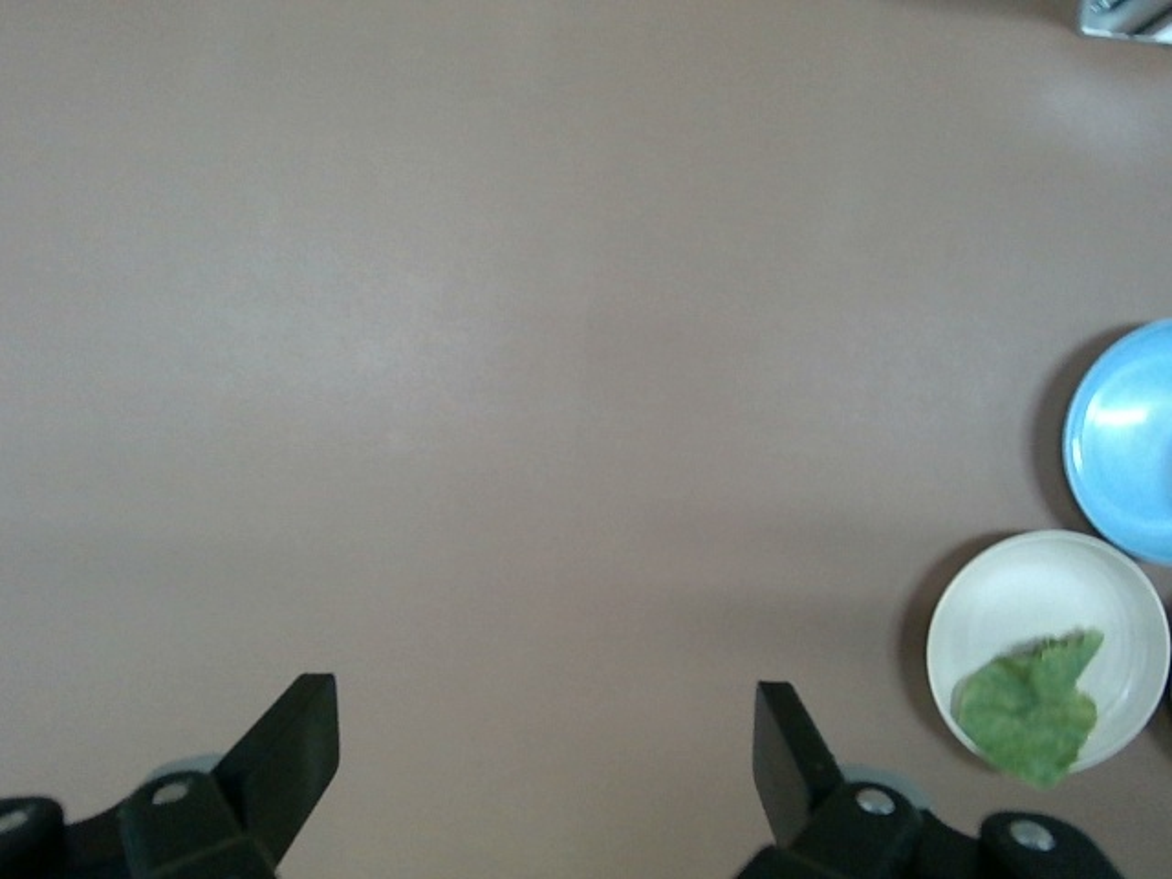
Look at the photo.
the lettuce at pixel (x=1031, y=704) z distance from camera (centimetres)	57.7
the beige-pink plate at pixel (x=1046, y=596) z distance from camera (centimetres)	58.9
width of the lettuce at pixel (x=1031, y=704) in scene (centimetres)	11.4
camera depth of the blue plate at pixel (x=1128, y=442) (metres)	0.579
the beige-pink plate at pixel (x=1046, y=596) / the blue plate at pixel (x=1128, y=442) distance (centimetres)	14.3
